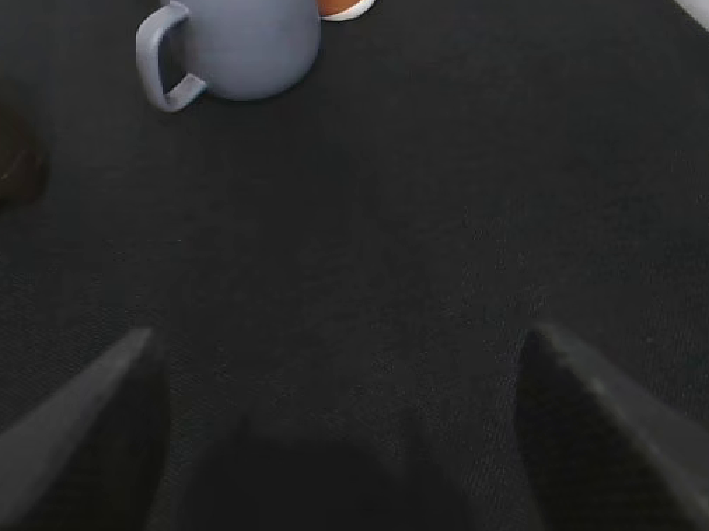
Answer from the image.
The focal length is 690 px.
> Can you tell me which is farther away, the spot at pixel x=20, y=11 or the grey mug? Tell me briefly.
Probably the spot at pixel x=20, y=11.
